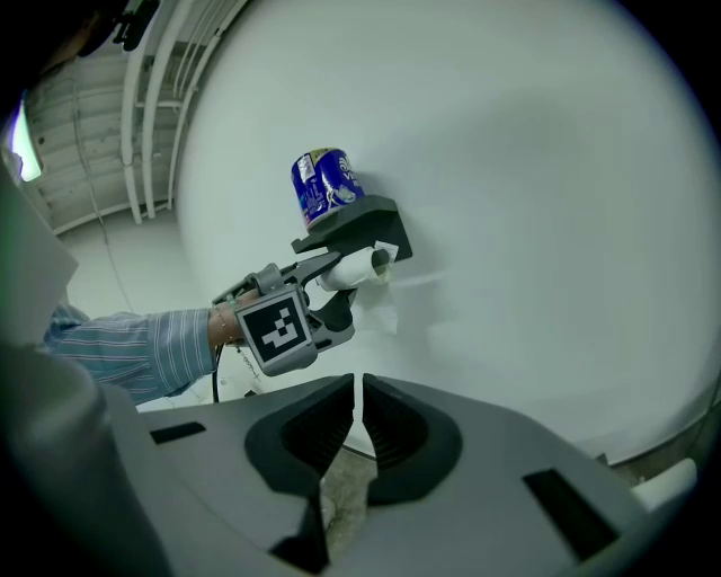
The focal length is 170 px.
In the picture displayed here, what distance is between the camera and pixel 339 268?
237mm

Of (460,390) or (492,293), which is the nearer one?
(492,293)

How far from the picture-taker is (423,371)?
0.344 metres

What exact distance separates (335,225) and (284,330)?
0.149m

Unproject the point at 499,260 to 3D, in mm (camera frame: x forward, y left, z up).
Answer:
(209, -205, 43)

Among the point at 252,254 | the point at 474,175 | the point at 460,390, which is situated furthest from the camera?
the point at 252,254

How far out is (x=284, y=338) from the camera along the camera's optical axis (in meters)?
0.134

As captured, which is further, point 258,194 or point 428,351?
point 258,194

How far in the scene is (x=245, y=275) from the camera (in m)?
0.626

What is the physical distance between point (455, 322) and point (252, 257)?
63.8 centimetres

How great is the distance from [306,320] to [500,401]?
0.430 m

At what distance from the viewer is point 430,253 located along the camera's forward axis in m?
0.259

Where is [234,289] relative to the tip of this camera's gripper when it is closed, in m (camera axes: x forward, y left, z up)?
(0.073, 0.145, 0.054)

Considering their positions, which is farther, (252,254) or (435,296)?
(252,254)

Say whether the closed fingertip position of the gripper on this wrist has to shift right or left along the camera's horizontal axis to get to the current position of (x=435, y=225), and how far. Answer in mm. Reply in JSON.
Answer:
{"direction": "right", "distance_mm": 122}

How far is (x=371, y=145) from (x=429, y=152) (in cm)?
10.1

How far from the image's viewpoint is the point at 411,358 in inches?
13.67

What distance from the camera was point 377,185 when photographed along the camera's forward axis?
26.1cm

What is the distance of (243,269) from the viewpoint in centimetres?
61.6

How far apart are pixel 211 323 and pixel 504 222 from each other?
381 millimetres

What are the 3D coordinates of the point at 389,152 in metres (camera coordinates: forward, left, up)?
(0.231, -0.046, 0.224)

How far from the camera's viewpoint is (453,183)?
0.206 m

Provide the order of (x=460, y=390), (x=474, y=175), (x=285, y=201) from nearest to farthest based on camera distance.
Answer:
(x=474, y=175) < (x=460, y=390) < (x=285, y=201)

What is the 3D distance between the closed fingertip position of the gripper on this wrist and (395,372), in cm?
32.7

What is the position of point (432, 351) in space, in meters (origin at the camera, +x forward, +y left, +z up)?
(0.316, -0.143, -0.123)

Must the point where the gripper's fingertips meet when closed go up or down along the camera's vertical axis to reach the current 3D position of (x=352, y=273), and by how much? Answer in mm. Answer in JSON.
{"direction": "up", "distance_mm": 75}

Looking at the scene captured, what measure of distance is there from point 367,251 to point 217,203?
828 millimetres
